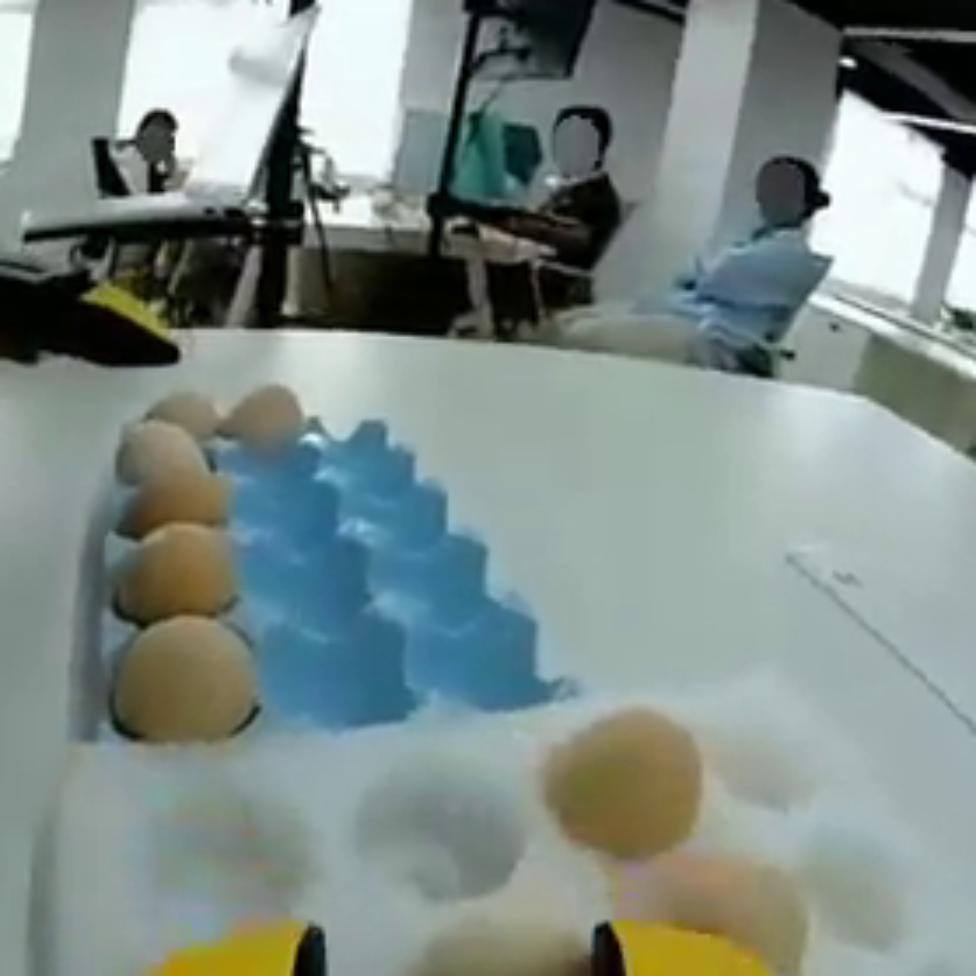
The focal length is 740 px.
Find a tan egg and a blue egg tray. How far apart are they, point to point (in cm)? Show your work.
Tan egg: pixel (627, 774), depth ≈ 17.5 cm
Blue egg tray: pixel (369, 610), depth ≈ 24.1 cm
Offset across the image ≈ 8.1 cm
Depth offset = 24.1 − 17.5 = 6.6 cm
Distance = √(offset across the image² + depth offset²) = √(8.1² + 6.6²) = 10.4 cm
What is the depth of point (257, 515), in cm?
29.2
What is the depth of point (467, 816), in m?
0.176
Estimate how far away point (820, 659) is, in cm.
32.8
